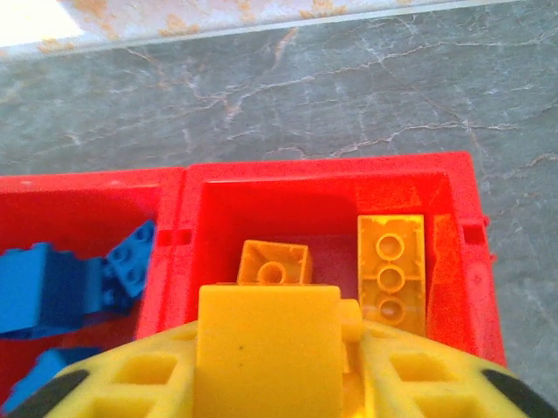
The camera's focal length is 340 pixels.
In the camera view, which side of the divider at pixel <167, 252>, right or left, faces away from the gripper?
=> Left.
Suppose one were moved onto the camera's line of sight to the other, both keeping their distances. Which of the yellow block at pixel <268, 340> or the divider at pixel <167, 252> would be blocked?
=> The divider.
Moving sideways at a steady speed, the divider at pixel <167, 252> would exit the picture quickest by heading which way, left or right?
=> Left.
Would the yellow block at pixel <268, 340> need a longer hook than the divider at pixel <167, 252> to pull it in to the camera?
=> No.
